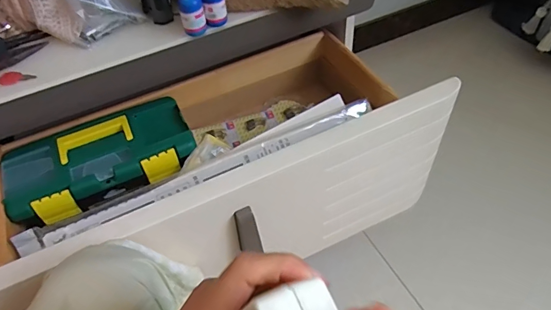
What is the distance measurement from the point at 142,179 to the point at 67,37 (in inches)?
8.06

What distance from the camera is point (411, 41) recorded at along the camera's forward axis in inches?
46.91

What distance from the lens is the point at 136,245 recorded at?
1.310 feet

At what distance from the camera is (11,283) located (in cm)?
37.6

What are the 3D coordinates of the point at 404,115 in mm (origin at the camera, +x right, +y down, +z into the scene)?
(148, -45, 485)

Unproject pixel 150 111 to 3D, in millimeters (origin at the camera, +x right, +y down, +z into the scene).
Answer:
(-184, -65, 602)

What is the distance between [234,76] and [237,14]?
15.1 centimetres

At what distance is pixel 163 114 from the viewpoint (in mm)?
594

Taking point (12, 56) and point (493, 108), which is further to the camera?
point (493, 108)

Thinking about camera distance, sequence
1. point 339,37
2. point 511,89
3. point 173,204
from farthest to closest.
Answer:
1. point 511,89
2. point 339,37
3. point 173,204

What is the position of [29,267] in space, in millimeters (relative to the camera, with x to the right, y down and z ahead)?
(-233, 107, 383)

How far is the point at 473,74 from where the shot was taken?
118.0 cm

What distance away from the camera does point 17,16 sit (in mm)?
510

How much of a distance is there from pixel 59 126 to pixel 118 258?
1.103 feet

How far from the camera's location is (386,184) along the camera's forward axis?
1.911ft

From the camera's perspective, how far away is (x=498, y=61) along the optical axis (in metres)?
1.16

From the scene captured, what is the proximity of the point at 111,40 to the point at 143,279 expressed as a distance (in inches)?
13.18

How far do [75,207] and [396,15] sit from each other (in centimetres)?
96.6

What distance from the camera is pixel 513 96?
114.3 centimetres

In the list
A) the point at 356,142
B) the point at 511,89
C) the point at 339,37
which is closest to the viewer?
the point at 356,142

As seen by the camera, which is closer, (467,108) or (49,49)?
(49,49)

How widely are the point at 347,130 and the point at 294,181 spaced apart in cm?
8.3
